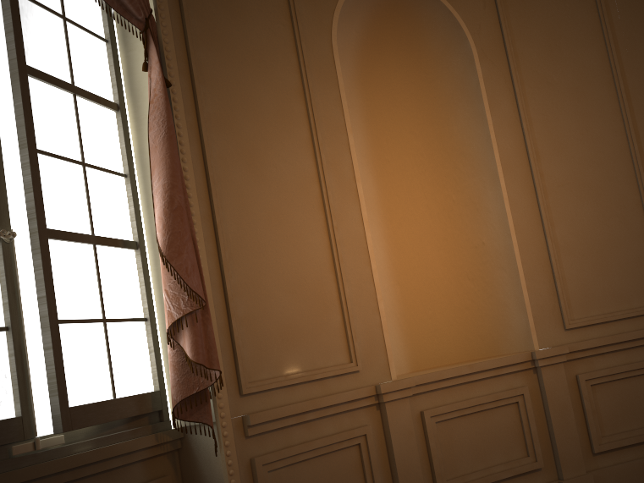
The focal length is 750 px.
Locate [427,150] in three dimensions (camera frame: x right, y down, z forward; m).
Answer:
(0.66, -0.56, 4.62)

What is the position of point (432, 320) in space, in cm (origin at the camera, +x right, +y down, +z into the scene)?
(67, 47, 447)

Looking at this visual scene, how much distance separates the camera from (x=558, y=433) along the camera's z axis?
4.03 metres

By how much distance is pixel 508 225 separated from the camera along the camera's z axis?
168 inches

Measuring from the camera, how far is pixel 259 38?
377 cm

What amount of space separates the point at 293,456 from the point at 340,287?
845 millimetres

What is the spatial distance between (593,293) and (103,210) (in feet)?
9.02

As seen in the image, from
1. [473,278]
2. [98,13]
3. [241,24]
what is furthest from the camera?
[473,278]

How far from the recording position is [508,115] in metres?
4.39

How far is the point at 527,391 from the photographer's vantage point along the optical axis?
4.05 metres

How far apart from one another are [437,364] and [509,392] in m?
0.54

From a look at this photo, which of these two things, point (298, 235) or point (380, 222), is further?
point (380, 222)

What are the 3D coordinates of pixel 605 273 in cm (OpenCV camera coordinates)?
(167, 19, 430)

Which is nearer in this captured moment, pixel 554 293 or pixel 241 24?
pixel 241 24

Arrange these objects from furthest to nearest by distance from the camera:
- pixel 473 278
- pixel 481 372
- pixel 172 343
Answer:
1. pixel 473 278
2. pixel 481 372
3. pixel 172 343

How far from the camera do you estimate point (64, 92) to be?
3087 millimetres

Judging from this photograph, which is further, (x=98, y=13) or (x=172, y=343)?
(x=98, y=13)

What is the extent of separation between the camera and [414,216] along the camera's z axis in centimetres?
457

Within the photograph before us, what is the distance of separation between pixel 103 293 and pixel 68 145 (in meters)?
0.59

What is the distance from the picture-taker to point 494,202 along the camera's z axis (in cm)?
435

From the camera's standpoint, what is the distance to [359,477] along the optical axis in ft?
11.6

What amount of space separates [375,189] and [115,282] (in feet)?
6.10

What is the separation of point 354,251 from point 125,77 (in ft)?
4.43
